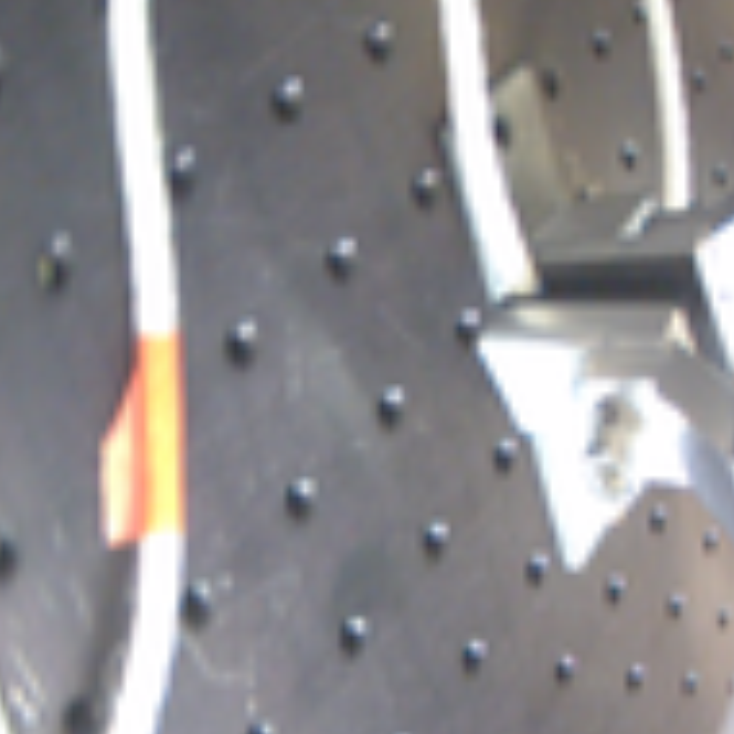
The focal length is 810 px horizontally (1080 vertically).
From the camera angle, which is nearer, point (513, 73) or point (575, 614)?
point (513, 73)

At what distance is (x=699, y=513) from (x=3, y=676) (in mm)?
205

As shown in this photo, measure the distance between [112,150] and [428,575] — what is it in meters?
0.091

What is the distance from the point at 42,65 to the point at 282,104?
4.6cm

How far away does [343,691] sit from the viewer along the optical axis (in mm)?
155

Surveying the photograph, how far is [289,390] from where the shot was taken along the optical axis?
0.481 ft

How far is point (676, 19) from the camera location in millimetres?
233

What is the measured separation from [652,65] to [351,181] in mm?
118

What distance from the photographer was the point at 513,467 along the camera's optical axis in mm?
185

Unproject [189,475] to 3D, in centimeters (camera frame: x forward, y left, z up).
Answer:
(13.4, 3.0, -1.4)

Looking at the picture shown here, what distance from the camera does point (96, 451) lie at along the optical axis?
124 mm

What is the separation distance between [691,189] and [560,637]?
4.46 inches

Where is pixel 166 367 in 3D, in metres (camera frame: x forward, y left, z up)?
(0.123, 0.031, 0.000)

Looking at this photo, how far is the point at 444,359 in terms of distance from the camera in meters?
0.171

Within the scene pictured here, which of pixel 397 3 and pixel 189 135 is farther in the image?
pixel 397 3

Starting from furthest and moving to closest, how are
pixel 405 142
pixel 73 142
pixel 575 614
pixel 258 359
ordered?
pixel 575 614 > pixel 405 142 > pixel 258 359 > pixel 73 142

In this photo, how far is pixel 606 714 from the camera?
0.692ft

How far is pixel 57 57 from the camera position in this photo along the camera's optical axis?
0.119 m

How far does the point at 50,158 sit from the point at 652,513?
182 mm

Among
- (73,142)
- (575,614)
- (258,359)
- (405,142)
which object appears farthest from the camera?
(575,614)

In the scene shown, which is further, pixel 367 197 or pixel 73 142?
pixel 367 197

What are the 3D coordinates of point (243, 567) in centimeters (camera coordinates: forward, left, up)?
(14.1, 2.2, -2.7)

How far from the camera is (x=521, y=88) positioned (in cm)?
18.1
